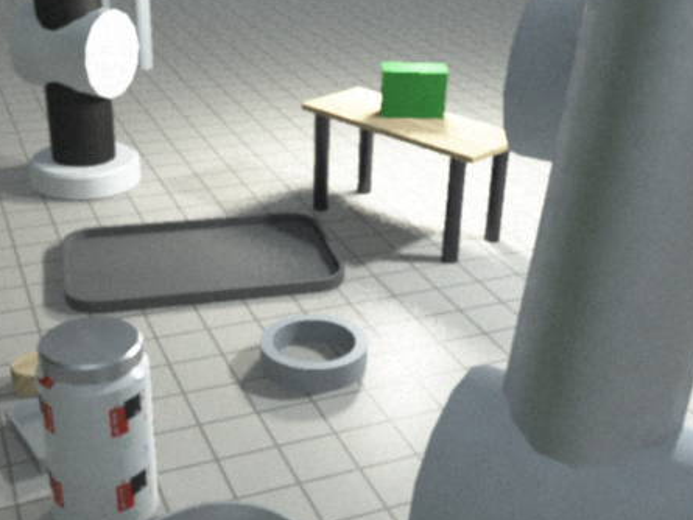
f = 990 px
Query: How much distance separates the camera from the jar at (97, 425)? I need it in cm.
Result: 63.7 cm
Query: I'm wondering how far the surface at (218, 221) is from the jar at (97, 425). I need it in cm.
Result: 54.1 cm
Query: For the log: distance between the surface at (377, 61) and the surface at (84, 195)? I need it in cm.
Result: 81.9 cm
